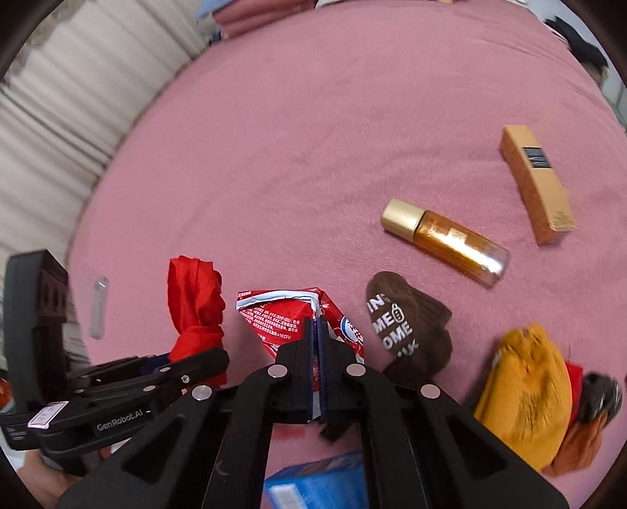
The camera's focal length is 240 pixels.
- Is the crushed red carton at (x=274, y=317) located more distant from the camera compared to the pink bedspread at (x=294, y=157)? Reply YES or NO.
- NO
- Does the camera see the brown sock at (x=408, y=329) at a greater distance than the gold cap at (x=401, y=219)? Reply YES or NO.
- NO
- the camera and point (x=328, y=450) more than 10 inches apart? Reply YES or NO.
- NO
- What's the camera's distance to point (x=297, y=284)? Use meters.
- Approx. 0.226 meters
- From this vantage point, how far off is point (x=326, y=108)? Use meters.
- Approx. 0.294 meters
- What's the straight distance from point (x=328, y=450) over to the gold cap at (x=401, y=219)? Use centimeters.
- Approx. 21.0 centimeters
